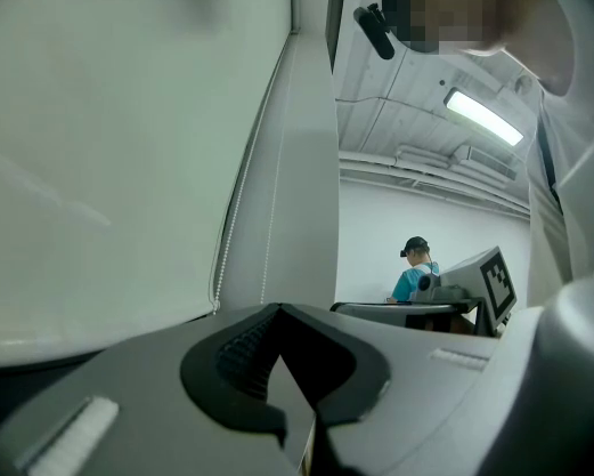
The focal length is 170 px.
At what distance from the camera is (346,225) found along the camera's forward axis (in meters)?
2.076

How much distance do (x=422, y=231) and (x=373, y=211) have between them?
2.603 feet

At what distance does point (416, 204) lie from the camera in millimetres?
2209

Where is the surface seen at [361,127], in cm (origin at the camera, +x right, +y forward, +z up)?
(76.8, 168.7, 124.7)

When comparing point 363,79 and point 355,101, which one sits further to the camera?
point 355,101

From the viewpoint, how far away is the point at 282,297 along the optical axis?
30.0 centimetres

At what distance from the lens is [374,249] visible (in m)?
2.038

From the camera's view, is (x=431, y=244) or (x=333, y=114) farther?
(x=431, y=244)

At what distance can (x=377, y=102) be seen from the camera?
1.345m

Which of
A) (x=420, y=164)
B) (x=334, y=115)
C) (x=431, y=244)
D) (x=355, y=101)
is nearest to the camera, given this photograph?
(x=334, y=115)

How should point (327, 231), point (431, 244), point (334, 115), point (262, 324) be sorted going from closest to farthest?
point (262, 324)
point (327, 231)
point (334, 115)
point (431, 244)

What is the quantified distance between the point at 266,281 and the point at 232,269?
69 mm

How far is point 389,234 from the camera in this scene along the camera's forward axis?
209.2cm

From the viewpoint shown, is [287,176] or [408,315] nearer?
[408,315]

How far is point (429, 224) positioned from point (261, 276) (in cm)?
271.5

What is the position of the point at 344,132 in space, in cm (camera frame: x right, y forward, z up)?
(59.2, 180.5, 123.6)

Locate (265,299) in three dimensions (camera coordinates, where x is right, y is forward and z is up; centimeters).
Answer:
(-5.6, 29.8, -11.1)

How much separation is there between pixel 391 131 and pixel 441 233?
1618 millimetres

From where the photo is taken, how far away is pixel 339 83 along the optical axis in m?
1.067

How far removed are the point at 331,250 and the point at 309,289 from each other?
0.266 ft

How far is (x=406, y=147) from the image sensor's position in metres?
1.802

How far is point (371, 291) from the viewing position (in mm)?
1931

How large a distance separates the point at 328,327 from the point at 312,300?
0.752 ft
